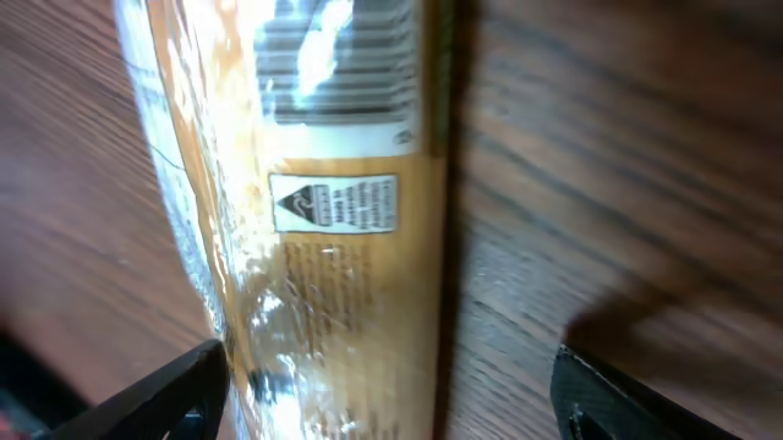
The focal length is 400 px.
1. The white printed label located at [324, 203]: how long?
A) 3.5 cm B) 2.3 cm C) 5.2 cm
B
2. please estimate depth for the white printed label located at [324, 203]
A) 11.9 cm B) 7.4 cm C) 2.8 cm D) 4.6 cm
B
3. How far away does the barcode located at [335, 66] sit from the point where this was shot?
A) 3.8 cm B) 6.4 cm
B
